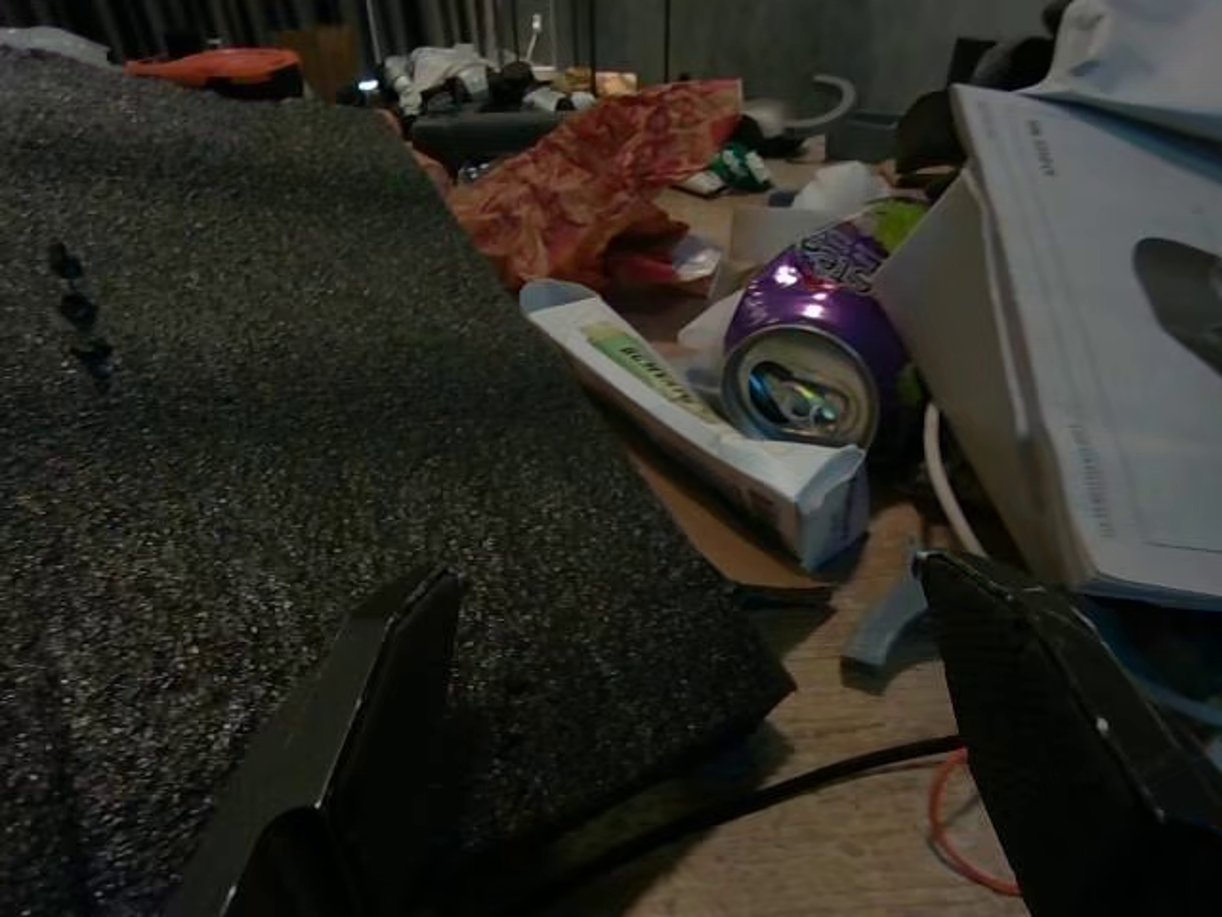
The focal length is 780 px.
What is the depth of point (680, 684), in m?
0.150
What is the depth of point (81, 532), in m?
0.125
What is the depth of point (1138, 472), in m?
0.141
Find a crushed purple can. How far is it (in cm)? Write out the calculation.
Position in the image: (816, 358)
Edge pixels: (738, 309), (890, 324)
Size in pixels = sqrt((890 - 738)^2 + (324 - 309)^2) = 153 px
Real size ≈ 4.5 cm
Distance = focal length * real size / size in pixels = 780 * 4.5 / 153 = 22.9 cm
